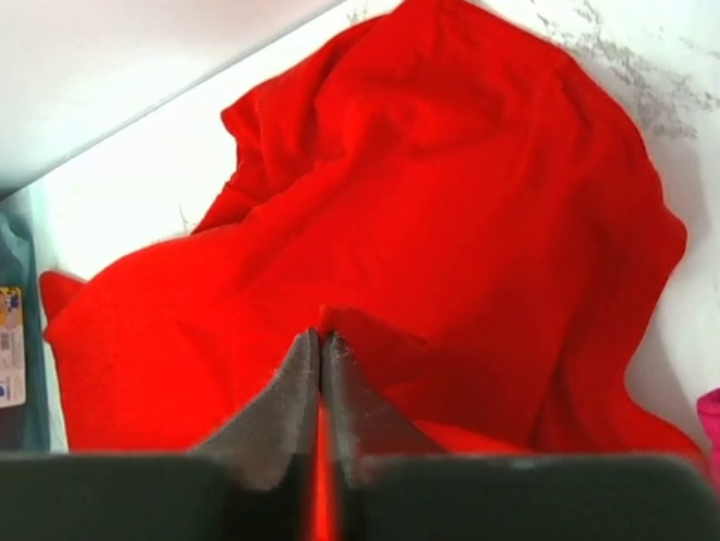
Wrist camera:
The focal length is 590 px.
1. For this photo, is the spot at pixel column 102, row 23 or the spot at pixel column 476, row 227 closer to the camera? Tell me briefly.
Going with the spot at pixel column 476, row 227.
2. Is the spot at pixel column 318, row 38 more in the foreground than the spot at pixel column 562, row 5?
no
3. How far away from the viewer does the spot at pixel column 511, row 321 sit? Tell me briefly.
Roughly 0.27 meters from the viewpoint.
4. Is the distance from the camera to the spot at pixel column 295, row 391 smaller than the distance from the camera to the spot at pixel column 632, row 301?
yes
